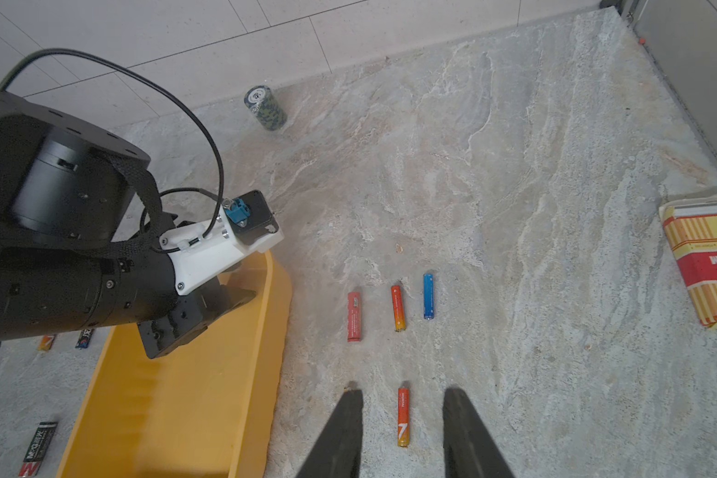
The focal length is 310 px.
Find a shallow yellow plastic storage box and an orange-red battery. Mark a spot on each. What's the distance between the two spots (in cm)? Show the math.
Shallow yellow plastic storage box: pixel (174, 415), depth ≈ 32.8 cm
Orange-red battery: pixel (402, 390), depth ≈ 28.9 cm
Offset in the image plane ≈ 24.5 cm
Depth offset = 32.8 - 28.9 = 3.9 cm
Distance = √(offset in the image plane² + depth offset²) = √(24.5² + 3.9²) = 24.8 cm
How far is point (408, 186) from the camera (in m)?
0.392
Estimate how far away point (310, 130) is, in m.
0.467
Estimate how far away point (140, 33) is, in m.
0.463
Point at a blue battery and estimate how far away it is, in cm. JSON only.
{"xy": [429, 277], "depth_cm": 32.9}
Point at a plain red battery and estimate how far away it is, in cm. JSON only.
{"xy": [356, 294], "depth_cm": 33.5}
